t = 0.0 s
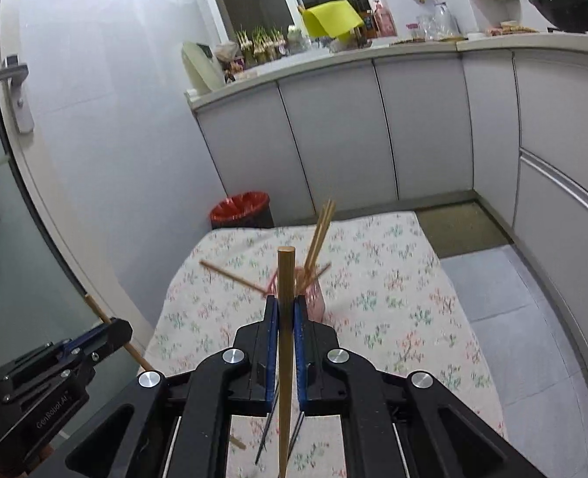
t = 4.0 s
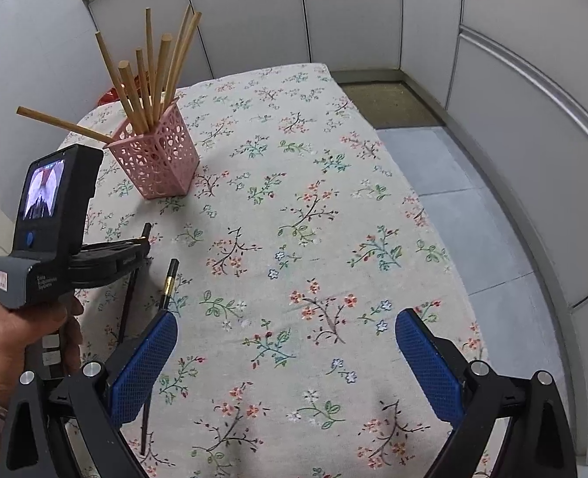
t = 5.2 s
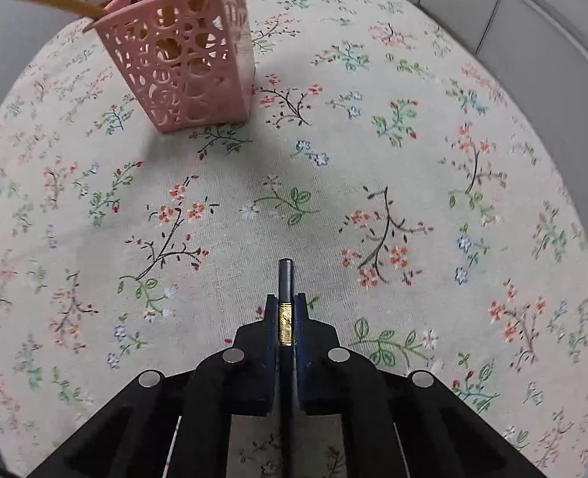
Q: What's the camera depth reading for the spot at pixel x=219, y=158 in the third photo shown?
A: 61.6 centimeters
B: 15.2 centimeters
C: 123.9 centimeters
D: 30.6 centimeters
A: B
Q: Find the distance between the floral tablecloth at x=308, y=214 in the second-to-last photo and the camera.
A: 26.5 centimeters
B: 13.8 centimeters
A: A
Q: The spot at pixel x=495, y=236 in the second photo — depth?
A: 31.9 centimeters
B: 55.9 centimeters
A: B
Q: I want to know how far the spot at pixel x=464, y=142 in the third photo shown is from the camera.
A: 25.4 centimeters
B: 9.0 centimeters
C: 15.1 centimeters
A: C
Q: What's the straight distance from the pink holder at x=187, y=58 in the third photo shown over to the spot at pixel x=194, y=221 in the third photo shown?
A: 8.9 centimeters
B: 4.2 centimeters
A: A
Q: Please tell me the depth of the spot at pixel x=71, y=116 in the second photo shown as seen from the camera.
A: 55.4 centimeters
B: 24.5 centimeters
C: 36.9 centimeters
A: A
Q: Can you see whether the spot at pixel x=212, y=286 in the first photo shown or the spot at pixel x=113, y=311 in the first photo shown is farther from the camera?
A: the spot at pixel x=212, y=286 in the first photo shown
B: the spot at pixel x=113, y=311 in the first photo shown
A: A
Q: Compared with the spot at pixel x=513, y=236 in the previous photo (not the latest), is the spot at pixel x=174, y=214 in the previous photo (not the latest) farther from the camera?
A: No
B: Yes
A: A
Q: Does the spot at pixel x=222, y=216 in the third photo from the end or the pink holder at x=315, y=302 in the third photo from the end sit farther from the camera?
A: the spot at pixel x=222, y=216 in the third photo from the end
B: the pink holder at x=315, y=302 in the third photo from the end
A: A
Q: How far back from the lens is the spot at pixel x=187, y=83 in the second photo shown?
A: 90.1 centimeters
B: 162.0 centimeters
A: A
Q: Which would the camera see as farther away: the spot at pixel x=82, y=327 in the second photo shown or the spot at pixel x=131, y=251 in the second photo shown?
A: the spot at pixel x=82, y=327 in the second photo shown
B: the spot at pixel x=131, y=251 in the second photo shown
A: A
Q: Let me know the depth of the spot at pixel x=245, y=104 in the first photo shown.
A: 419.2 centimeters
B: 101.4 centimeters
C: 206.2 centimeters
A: B
